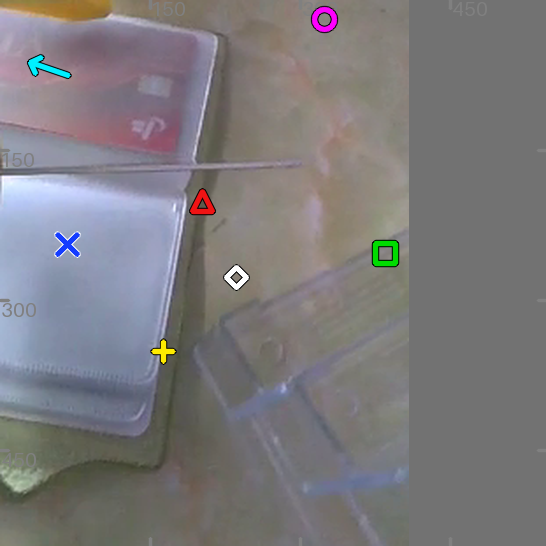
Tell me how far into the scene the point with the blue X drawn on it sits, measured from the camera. Depth: 203 millimeters.
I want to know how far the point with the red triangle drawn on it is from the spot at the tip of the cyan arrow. Roughly 74 millimeters.
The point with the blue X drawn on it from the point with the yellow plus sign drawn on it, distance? Roughly 42 millimeters.
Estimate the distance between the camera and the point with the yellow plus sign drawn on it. Looks like 195 millimeters.
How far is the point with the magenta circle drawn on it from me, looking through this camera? About 265 millimeters.
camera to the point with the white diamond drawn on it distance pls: Close to 207 millimeters.
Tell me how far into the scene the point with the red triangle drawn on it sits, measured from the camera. Its depth is about 219 millimeters.
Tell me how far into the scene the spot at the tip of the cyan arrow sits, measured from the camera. Depth: 222 millimeters.
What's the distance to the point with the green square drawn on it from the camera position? 217 millimeters or so.
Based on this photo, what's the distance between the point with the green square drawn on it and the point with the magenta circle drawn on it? It comes to 108 millimeters.
